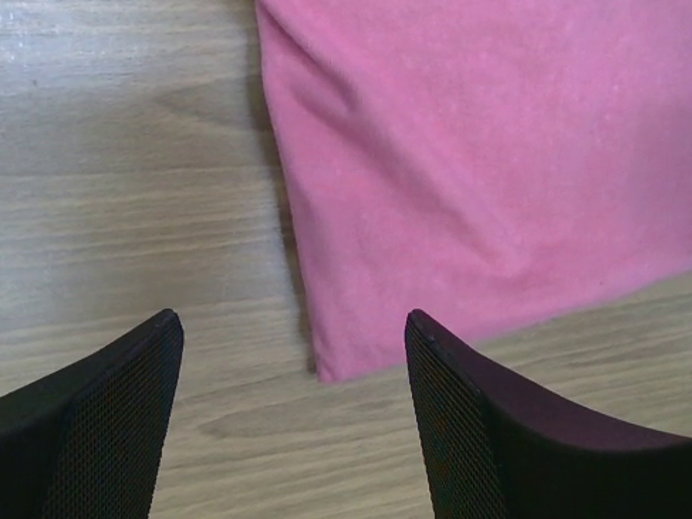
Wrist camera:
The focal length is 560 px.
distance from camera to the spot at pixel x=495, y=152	0.232 m
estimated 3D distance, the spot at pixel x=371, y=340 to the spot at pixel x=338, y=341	0.015 m
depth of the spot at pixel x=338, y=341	0.231 m
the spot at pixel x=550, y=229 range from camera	0.253 m
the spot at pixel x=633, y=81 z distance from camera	0.246 m
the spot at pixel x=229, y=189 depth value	0.211 m
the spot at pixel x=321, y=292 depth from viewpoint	0.221 m
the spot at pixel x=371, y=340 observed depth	0.237 m
